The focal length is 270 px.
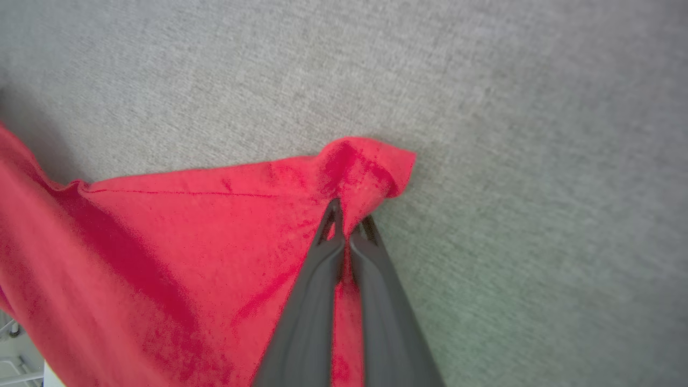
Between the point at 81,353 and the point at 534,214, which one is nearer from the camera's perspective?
the point at 534,214

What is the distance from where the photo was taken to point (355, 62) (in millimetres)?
100

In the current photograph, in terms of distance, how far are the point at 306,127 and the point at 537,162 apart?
8.4 cm

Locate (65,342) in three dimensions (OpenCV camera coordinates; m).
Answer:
(-0.191, 0.105, 0.166)

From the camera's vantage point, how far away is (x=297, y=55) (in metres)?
0.107

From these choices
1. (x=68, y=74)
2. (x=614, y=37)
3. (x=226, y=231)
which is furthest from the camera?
(x=68, y=74)

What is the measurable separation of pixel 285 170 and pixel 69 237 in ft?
0.493

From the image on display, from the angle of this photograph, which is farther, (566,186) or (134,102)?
(134,102)

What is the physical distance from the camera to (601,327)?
8.3cm

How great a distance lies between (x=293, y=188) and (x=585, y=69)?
0.109m

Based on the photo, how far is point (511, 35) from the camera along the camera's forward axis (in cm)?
8.5

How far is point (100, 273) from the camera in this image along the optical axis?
0.144m

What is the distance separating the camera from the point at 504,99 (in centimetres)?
8.7

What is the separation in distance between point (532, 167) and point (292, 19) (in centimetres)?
10.7

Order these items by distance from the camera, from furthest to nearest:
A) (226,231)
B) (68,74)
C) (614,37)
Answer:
(68,74) → (226,231) → (614,37)

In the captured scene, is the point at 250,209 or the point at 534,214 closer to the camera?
the point at 534,214

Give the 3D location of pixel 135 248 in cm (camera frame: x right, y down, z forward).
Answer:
(-11.7, 3.3, 14.4)

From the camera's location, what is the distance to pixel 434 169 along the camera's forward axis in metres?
0.094

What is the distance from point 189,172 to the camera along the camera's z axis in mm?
126

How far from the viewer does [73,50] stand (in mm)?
150

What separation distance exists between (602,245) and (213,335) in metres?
0.167

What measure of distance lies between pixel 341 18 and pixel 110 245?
0.569ft

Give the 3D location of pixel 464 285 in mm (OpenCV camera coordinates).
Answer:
(44, 35, 95)
